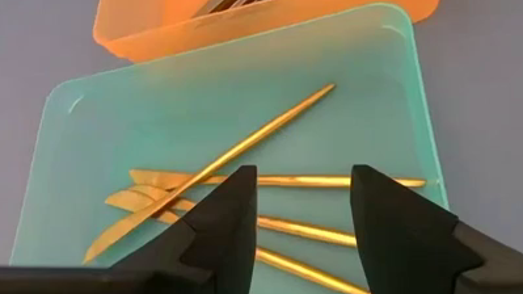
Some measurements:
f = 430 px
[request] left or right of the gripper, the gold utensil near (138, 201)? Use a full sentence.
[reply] In this image, the gold utensil near (138, 201) sits on the gripper's left.
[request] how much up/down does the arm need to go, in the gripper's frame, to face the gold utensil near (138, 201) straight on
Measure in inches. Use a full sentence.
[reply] In gripper coordinates, the vertical delta from the gripper's pointing axis to the gold utensil near (138, 201) is 4.5 in down.
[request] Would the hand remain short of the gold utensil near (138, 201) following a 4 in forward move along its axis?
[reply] yes
